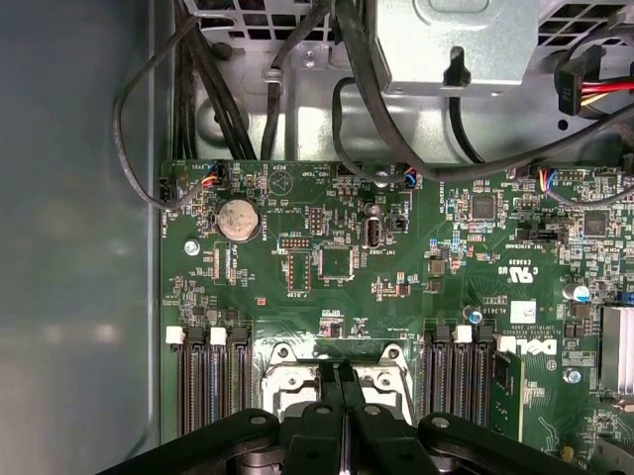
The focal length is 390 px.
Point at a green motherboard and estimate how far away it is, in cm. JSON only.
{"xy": [313, 257], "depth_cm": 19.7}
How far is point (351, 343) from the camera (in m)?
0.20
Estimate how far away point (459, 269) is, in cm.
19.8
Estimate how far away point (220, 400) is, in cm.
19.6
